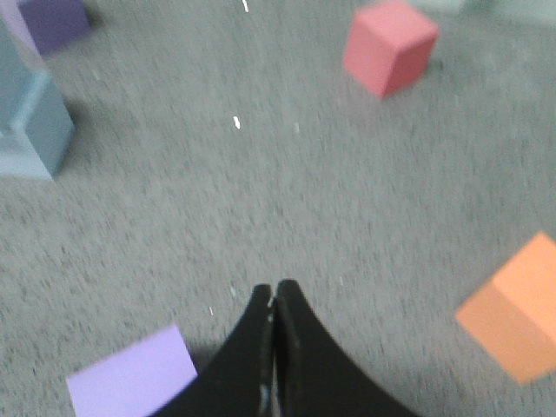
The z-distance from the camera to the surface at column 434, row 245 is 14.1 inches.
The picture puts the surface at column 530, row 162 at a depth of 16.7 inches.
The camera is separated from the surface at column 505, row 371 by 12.0 inches.
Measured from the camera, the farther of the surface at column 175, row 209 and the surface at column 433, row 355 is the surface at column 175, row 209.
In this photo, of the surface at column 67, row 305 and the surface at column 342, row 202, the one closer to the camera is the surface at column 67, row 305.
